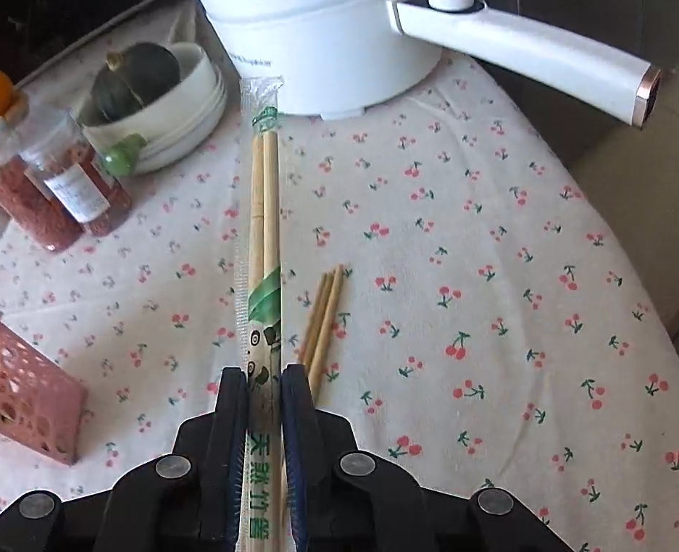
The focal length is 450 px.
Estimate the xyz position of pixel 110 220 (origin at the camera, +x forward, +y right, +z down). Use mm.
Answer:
(380, -215, -53)

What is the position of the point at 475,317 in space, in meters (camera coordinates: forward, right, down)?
(0.261, 0.083, 0.025)

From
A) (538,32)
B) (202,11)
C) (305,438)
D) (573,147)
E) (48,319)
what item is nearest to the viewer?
(305,438)

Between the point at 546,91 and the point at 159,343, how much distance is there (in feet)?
1.795

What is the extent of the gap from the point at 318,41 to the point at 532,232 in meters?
0.220

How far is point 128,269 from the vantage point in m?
0.352

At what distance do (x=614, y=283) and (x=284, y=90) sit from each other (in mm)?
311

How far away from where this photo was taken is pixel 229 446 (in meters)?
0.084

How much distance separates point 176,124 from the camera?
15.04 inches

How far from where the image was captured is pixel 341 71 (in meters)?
0.353

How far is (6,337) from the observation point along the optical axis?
0.221m

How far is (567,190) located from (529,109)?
0.280 meters

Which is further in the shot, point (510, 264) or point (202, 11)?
point (202, 11)

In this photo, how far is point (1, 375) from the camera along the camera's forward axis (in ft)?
0.696

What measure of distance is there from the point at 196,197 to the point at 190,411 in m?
0.202

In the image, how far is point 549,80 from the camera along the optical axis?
0.817 ft

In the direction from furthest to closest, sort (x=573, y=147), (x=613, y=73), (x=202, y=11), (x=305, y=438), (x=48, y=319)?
1. (x=573, y=147)
2. (x=202, y=11)
3. (x=48, y=319)
4. (x=613, y=73)
5. (x=305, y=438)

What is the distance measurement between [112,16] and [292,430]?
0.591m

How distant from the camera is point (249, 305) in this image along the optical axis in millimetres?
127

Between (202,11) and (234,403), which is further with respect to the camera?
(202,11)

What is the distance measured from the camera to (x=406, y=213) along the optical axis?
12.61 inches

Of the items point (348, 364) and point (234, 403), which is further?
point (348, 364)

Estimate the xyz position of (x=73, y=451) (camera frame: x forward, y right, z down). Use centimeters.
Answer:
(25.8, -18.3, 12.8)
